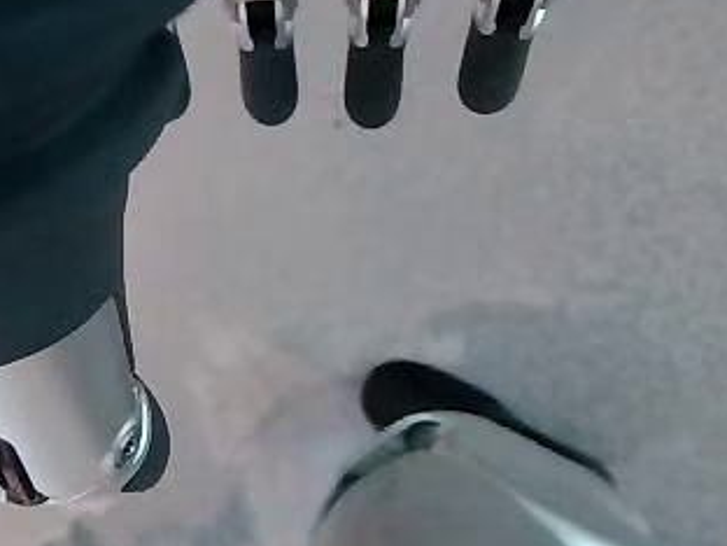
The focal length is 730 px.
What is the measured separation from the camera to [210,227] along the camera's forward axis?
0.641 m

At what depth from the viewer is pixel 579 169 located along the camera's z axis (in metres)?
0.592

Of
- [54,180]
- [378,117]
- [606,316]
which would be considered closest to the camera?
[54,180]

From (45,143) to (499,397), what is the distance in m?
0.527

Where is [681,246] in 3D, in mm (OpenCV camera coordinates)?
(234, -20, 570)

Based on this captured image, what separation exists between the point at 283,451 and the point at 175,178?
26.2cm

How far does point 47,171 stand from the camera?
80 millimetres

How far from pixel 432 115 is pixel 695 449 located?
12.58 inches

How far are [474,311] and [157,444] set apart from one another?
416 millimetres

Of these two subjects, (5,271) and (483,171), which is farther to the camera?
(483,171)

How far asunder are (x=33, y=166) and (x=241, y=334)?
1.803ft

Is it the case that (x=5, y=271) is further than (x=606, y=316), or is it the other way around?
(x=606, y=316)

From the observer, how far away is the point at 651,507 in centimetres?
54.5

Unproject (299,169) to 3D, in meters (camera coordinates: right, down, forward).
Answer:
(-0.055, -0.091, 0.635)

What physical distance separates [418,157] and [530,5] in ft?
1.484

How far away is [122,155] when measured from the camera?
87 millimetres

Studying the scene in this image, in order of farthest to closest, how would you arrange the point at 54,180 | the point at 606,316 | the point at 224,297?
1. the point at 224,297
2. the point at 606,316
3. the point at 54,180

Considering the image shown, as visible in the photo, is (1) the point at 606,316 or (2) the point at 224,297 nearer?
(1) the point at 606,316

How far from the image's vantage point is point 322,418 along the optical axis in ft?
1.956

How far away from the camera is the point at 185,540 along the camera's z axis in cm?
60.1

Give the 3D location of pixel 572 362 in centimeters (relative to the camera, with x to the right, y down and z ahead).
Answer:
(15.6, 6.7, 56.9)

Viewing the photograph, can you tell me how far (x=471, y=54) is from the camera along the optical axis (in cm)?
18.9

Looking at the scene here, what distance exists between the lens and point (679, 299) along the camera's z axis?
1.852 ft
